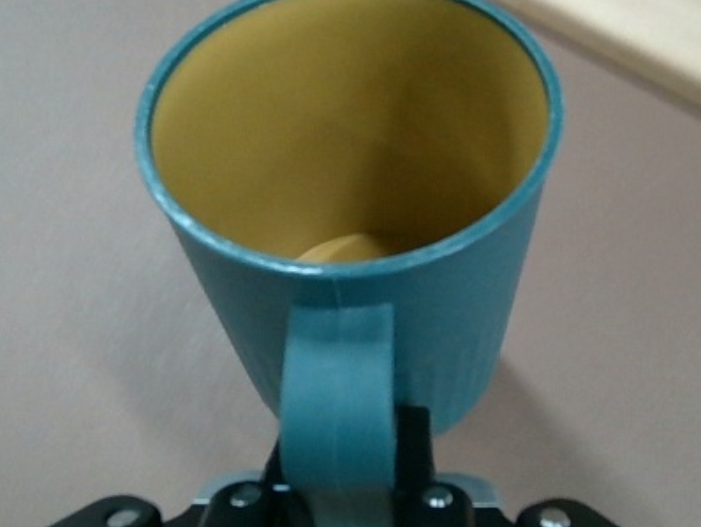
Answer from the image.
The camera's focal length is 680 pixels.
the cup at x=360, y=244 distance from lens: 0.208 m
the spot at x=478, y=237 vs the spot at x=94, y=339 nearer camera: the spot at x=478, y=237
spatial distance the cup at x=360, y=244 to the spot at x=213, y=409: 0.074 m
